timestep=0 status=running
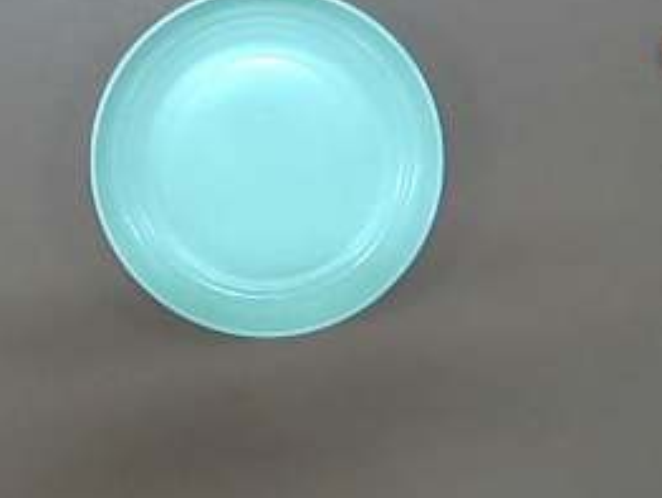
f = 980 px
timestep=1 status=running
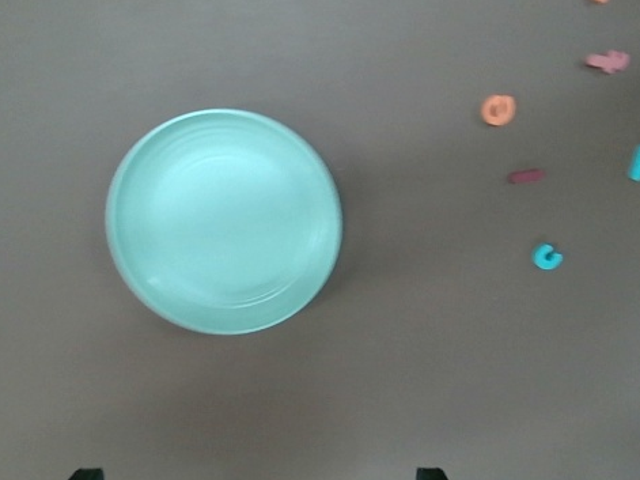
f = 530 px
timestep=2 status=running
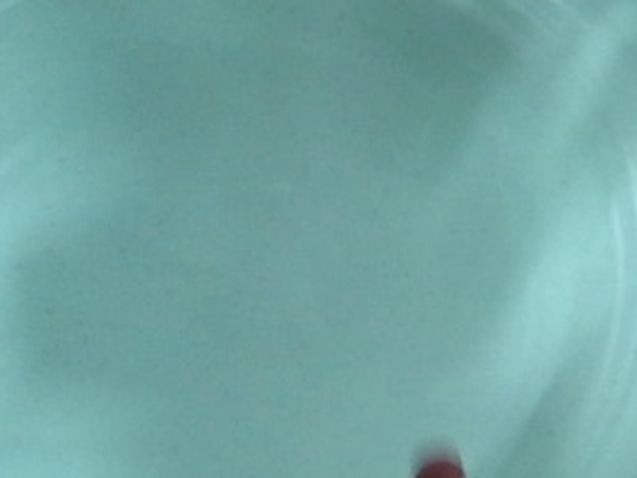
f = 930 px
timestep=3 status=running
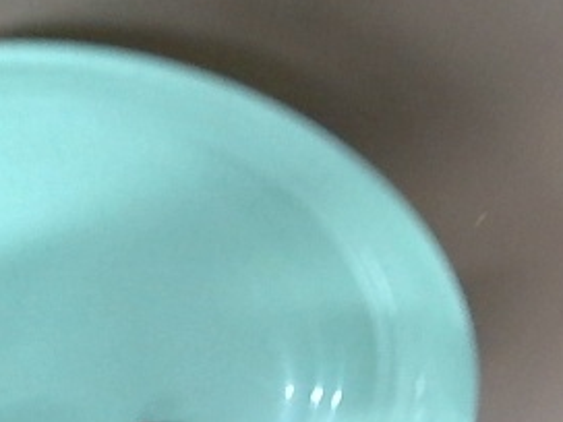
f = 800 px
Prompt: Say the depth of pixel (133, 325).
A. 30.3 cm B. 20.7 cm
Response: B

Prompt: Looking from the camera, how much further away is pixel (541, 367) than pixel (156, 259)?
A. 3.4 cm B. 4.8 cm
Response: A

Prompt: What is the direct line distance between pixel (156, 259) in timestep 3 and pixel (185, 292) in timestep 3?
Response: 1.2 cm.

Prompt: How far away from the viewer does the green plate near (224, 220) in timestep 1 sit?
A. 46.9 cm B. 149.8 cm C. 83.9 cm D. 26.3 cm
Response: A

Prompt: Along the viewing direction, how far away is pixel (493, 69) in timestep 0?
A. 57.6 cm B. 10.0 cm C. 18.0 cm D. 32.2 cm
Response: A

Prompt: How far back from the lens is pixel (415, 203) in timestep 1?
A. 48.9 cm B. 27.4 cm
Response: A

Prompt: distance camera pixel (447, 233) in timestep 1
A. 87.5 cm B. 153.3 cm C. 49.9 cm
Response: C

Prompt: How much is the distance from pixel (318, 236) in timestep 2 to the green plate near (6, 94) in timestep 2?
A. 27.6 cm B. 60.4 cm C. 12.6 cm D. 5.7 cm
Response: D

